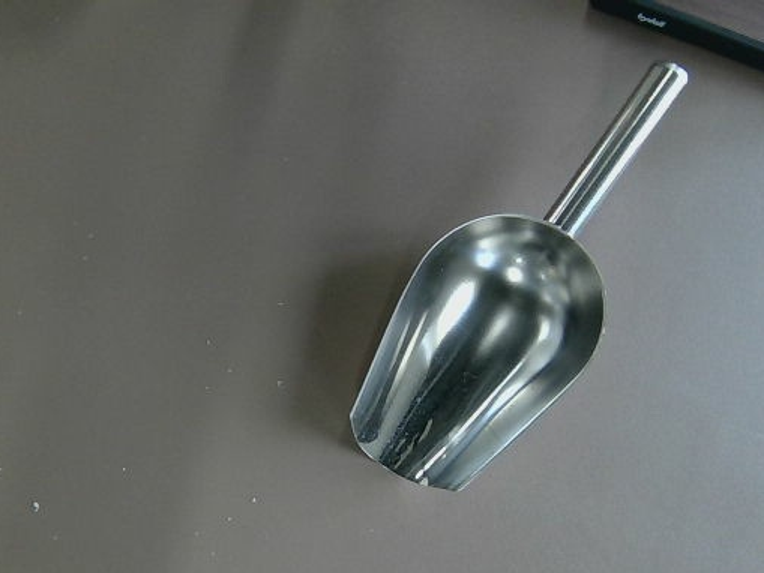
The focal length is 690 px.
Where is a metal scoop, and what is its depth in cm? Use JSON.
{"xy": [494, 329], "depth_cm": 35.3}
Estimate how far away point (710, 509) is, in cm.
38.2
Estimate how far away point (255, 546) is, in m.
0.367
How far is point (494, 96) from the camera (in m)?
0.377
